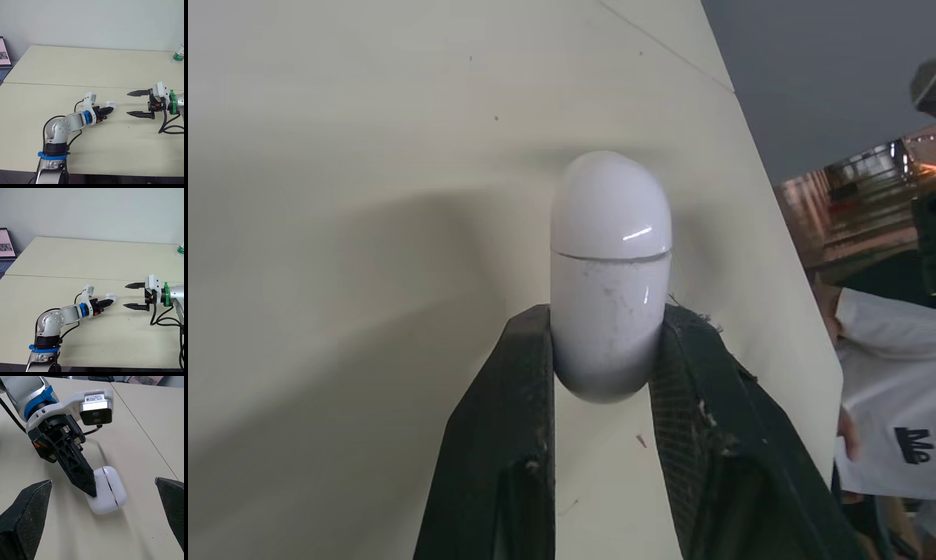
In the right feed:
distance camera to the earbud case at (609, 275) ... 2.9in.
